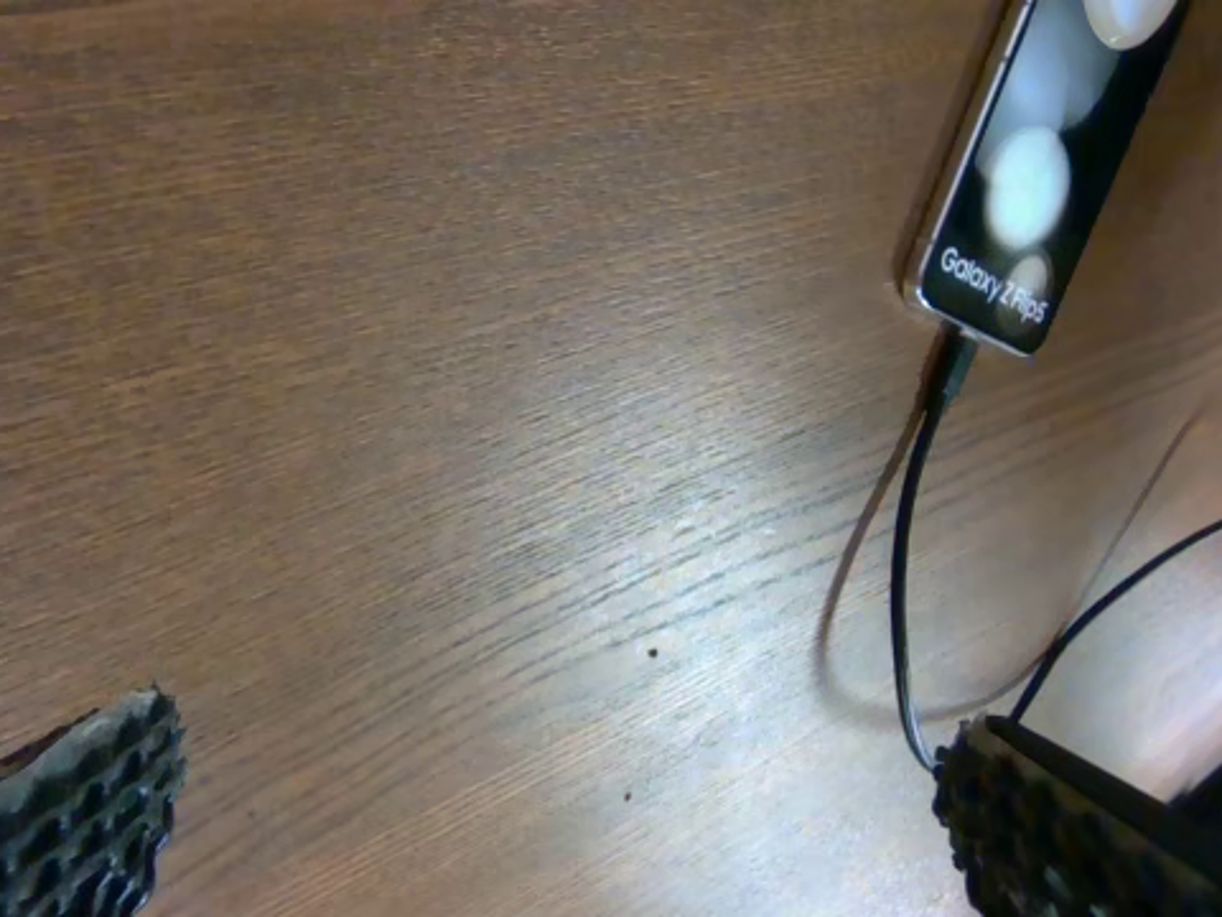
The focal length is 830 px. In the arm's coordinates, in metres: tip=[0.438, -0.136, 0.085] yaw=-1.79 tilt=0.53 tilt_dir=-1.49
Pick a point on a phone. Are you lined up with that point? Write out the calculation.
Phone: at (1078, 49)
Going straight down, the gripper lands at: (351, 497)
Offset right in the image: about 0.212 m
Offset up in the image: about 0.105 m
Image right, in the arm's axes = (cos(yaw), sin(yaw)) = (cos(-1.79), sin(-1.79)) = (-0.217, -0.976)
Image up, in the arm's axes = (-sin(yaw), cos(yaw)) = (0.976, -0.217)
Move = offset right * image right + offset up * image up = 0.212 * (-0.217, -0.976) + 0.105 * (0.976, -0.217) = (0.056, -0.230) m
Goal = tip + move = (0.438, -0.136) + (0.056, -0.230) = (0.494, -0.366) m
Length of the move = sqrt(0.056^2 + (-0.230)^2) = 0.237 m
Lined up (within 0.02 m)? 0.237 >= 0.02, so no
